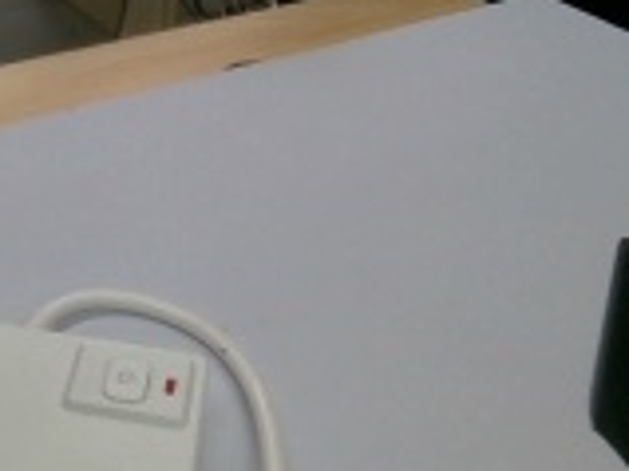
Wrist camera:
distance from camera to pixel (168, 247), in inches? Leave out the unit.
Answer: 14.2
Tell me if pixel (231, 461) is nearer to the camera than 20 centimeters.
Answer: no
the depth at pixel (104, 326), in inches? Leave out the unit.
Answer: 12.4
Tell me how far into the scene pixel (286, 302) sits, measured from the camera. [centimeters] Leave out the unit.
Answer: 34.9
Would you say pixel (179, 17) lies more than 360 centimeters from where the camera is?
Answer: no
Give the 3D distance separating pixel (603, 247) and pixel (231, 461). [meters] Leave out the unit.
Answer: 0.220
